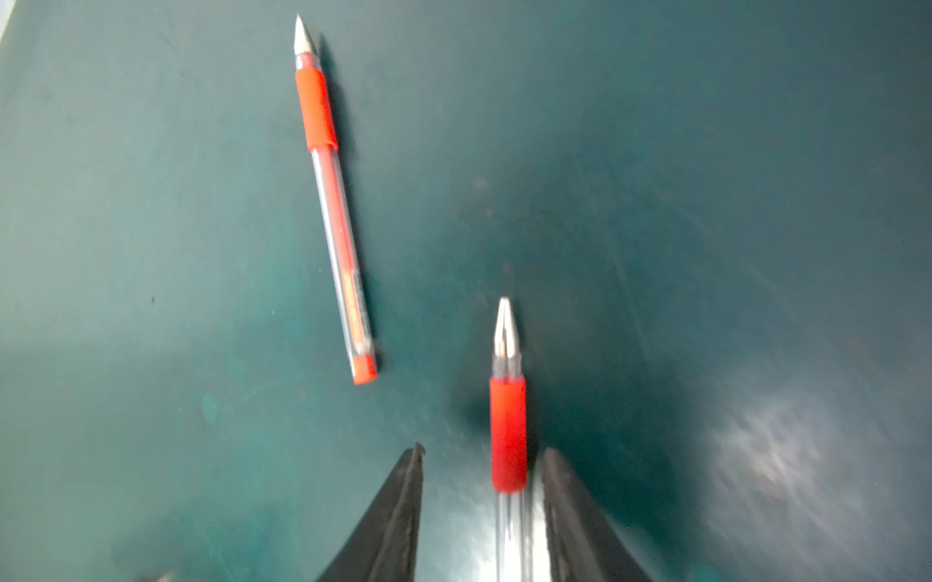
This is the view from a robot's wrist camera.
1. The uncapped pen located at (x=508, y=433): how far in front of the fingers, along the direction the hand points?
7 mm.
